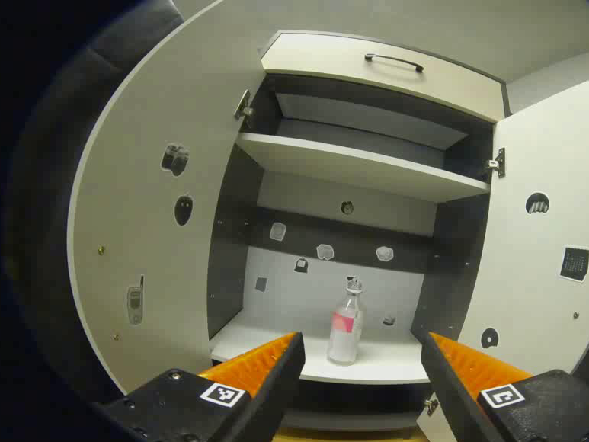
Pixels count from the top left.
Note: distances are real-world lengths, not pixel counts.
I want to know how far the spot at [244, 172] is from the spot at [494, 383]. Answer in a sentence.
The straight-line distance between the spot at [244, 172] and the spot at [494, 383] is 54.9 cm.
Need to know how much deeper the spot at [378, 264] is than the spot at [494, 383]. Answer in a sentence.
From the camera, the spot at [378, 264] is more distant than the spot at [494, 383] by 55.4 cm.
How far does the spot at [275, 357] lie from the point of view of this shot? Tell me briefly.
The depth at the spot at [275, 357] is 11.7 cm.
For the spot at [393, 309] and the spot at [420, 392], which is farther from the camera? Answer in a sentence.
For the spot at [393, 309] versus the spot at [420, 392], the deeper object is the spot at [393, 309].
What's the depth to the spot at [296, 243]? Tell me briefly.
The spot at [296, 243] is at a depth of 64.7 cm.
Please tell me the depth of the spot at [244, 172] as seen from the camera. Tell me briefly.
The spot at [244, 172] sits 52.8 cm from the camera.
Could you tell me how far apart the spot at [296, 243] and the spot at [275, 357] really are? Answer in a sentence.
The straight-line distance between the spot at [296, 243] and the spot at [275, 357] is 53.1 cm.
